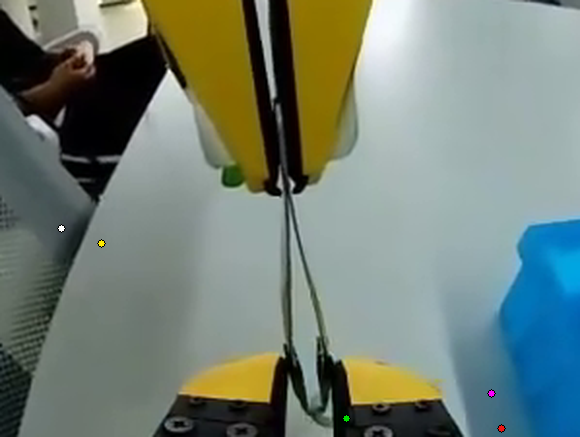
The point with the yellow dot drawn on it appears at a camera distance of 23.0cm.
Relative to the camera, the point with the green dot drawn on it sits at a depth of 8.2cm.
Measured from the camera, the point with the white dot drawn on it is 23.7cm away.
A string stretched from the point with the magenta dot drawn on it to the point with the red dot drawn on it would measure 1.8cm.
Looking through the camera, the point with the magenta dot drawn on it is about 15.5cm away.
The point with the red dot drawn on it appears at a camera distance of 14.2cm.
